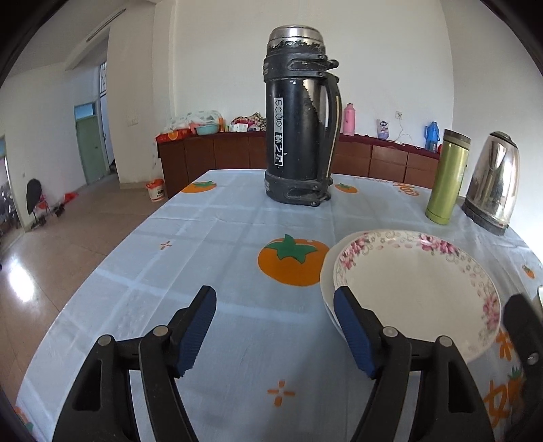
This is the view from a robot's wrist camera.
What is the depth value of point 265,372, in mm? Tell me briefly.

The camera sees point 265,372 at a depth of 132 mm.

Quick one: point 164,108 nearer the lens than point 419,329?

No

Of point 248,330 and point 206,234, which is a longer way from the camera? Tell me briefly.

Out of point 248,330 and point 206,234, the one further from the camera is point 206,234.

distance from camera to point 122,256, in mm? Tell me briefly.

The z-distance from the camera to point 122,256 is 246 mm.

